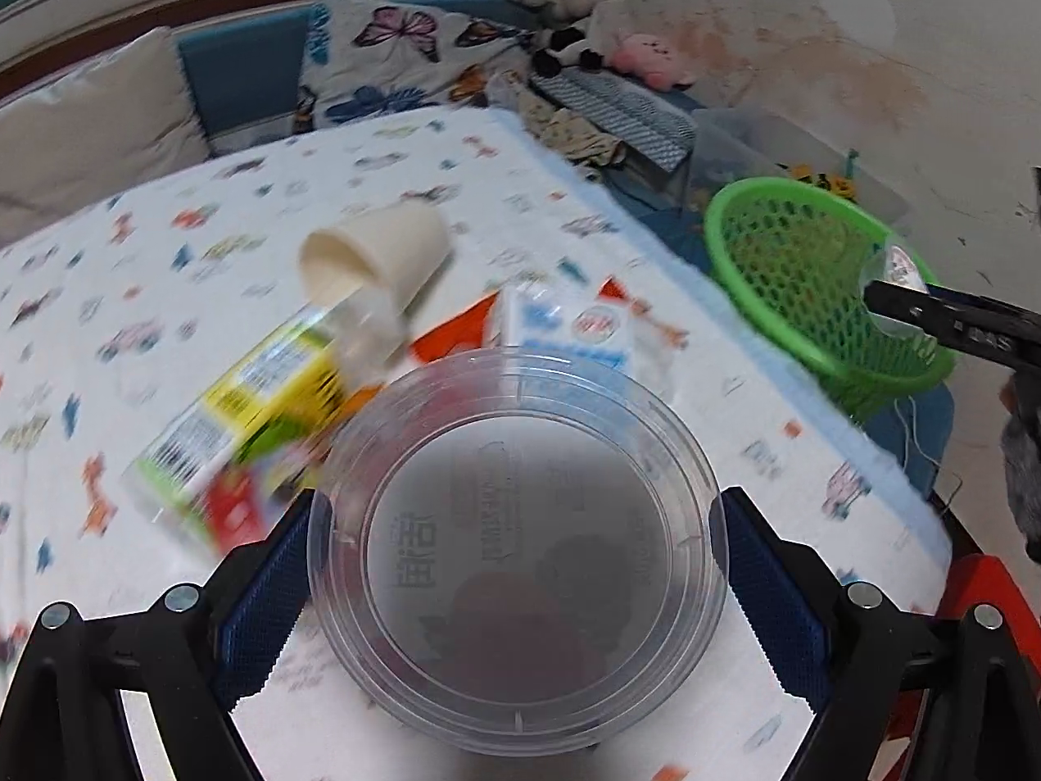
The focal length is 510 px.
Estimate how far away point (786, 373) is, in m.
0.319
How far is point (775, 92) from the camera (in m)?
0.938
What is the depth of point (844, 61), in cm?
75.6
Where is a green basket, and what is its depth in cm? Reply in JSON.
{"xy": [790, 247], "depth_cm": 49.7}
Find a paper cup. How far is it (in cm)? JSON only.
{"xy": [395, 247], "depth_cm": 27.5}
